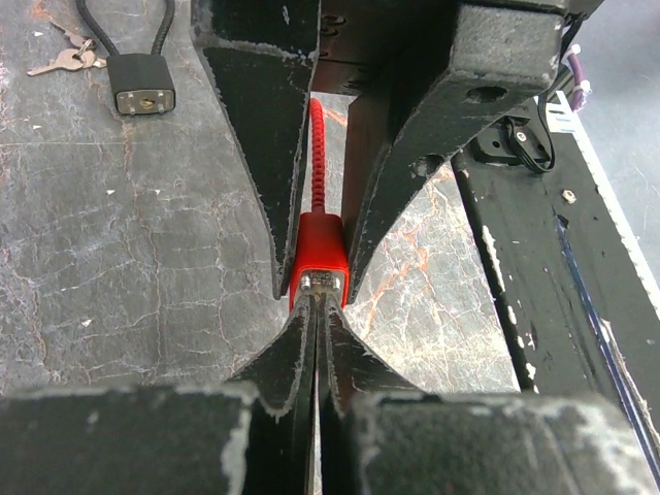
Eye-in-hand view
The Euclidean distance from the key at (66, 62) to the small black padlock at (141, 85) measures 2 in.
